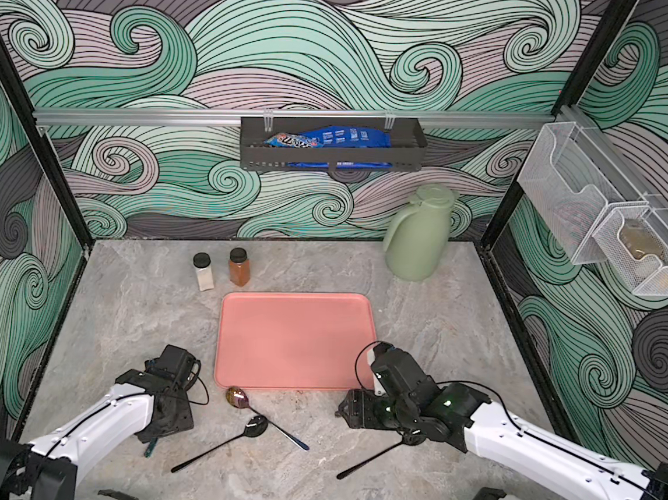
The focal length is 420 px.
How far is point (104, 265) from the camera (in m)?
1.177
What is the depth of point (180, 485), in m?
0.813
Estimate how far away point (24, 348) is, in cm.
96.9
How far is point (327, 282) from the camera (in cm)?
114.4
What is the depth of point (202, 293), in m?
1.111
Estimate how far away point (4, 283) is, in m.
0.904
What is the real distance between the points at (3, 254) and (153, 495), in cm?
58.2
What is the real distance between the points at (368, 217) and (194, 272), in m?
0.526
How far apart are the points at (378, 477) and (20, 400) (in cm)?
79.2
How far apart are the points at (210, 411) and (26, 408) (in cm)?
42.2
